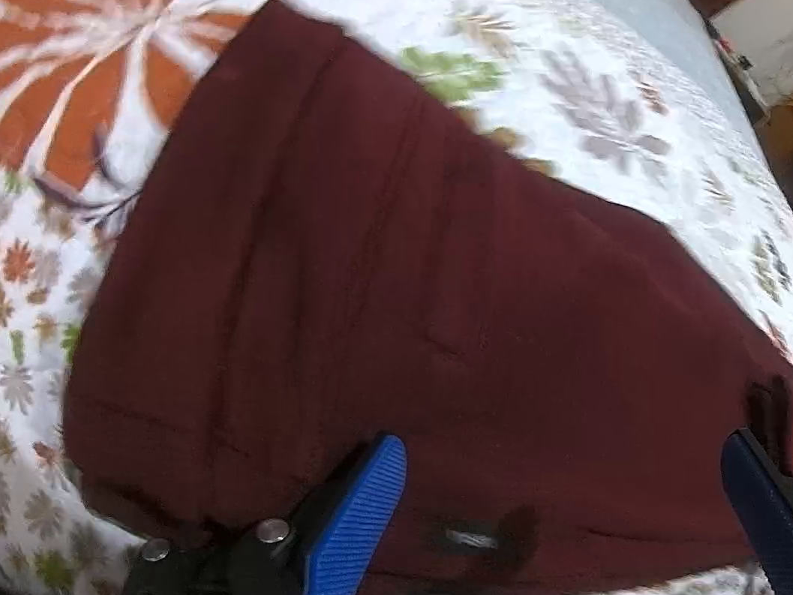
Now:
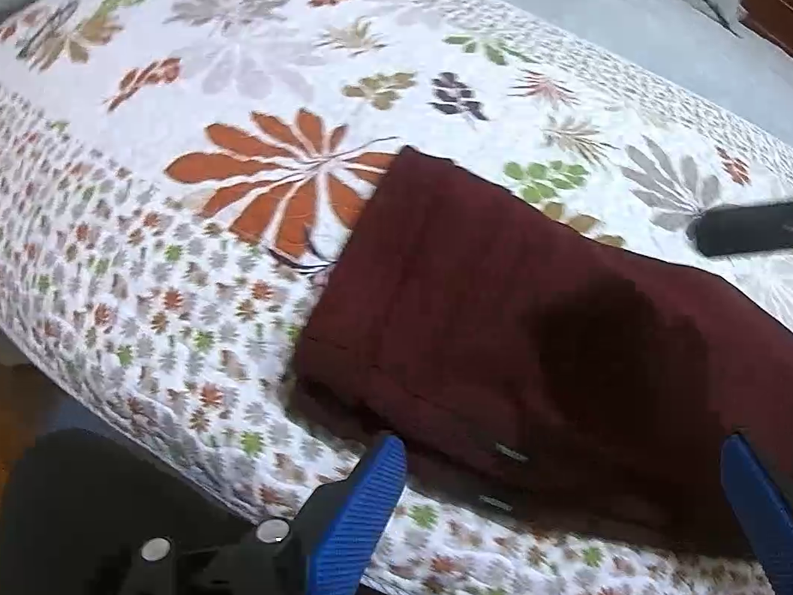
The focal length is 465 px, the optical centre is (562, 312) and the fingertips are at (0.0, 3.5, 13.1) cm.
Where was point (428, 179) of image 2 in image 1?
[302, 52]
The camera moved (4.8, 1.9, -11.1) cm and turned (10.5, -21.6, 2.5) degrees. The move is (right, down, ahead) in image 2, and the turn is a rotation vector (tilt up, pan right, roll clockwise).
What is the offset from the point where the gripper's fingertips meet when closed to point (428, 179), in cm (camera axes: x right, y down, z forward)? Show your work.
In image 1: (302, 52)
Lens distortion: too large to triangulate
Depth ≈ 30.2 cm
Right of the camera ≈ -9.3 cm
Down from the camera ≈ -9.1 cm
Offset = (right, down, depth) - fingertips = (-9.3, -9.1, 30.2) - (0.0, 3.5, 13.1) = (-9.3, -12.6, 17.1) cm
Between the fingers? no
